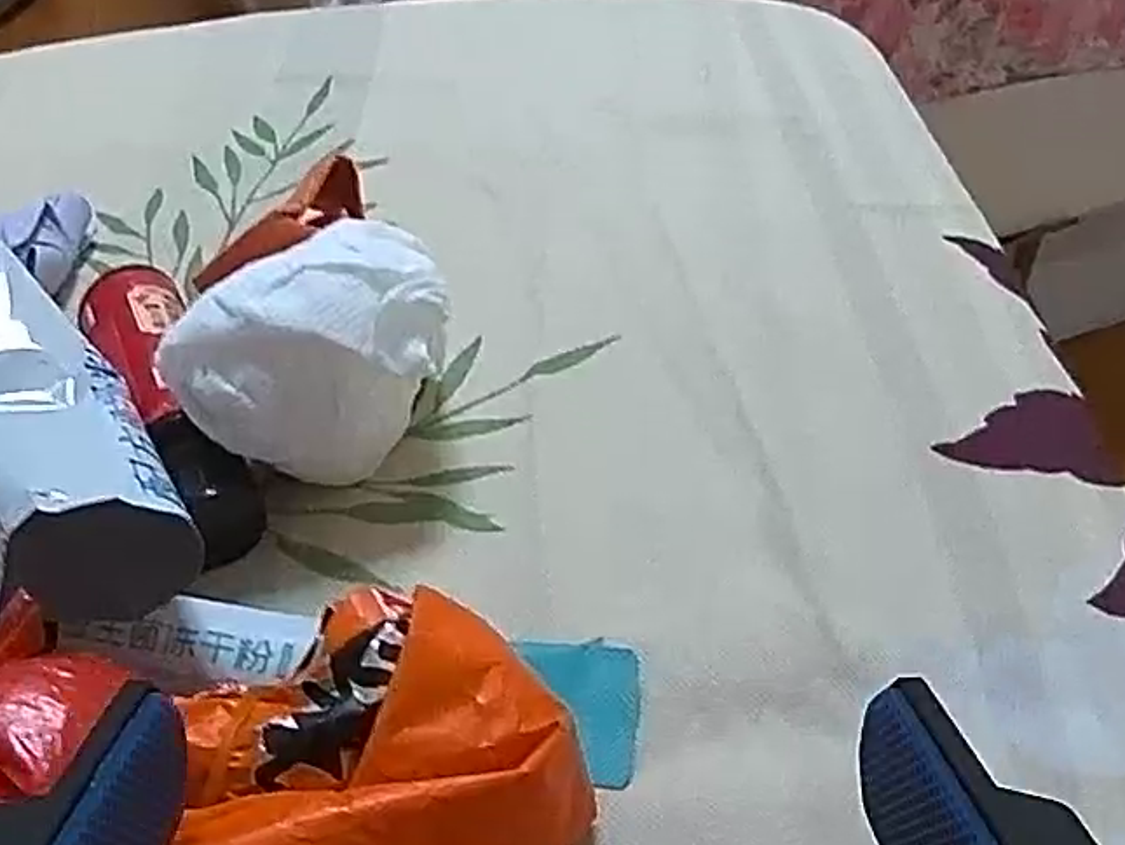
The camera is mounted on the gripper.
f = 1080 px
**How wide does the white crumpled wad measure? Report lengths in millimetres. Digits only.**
42

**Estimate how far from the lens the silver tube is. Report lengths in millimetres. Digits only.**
158

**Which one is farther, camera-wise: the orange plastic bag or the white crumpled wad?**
white crumpled wad

